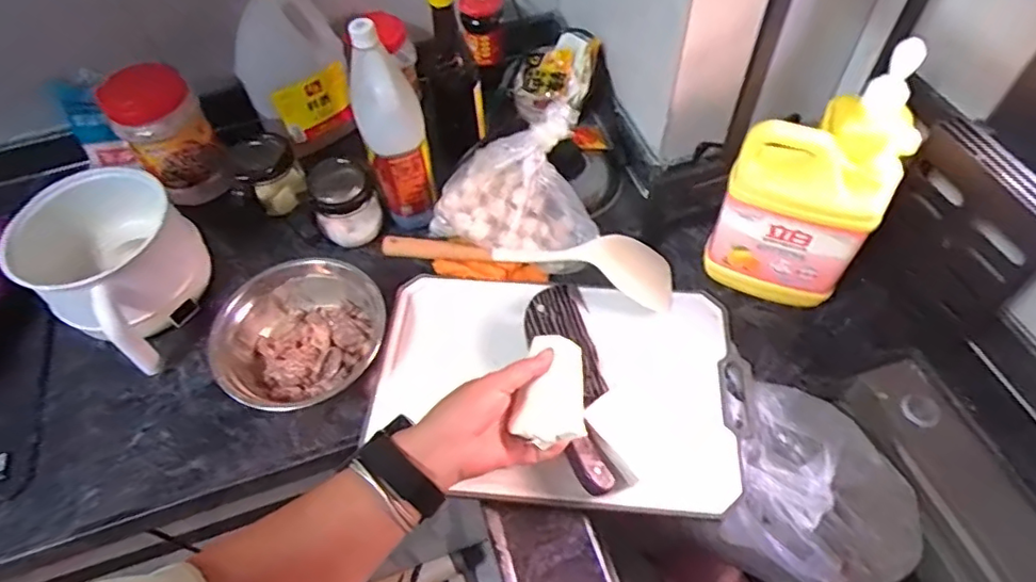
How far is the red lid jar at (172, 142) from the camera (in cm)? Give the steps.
Endpoints: (121, 68), (215, 199)
True span: about 19.1 cm
Apparent span = sqrt((215 - 121)^2 + (199 - 68)^2) = 161 px
Focal length: about 610 px
Depth = focal length * true span / apparent span = 610 * 19.1 / 161 = 72.4 cm
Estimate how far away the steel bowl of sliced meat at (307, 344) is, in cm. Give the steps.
Endpoints: (208, 334), (384, 334)
True span: about 18.8 cm
Apparent span = 384 - 208 = 176 px
Depth = focal length * true span / apparent span = 610 * 18.8 / 176 = 65.2 cm
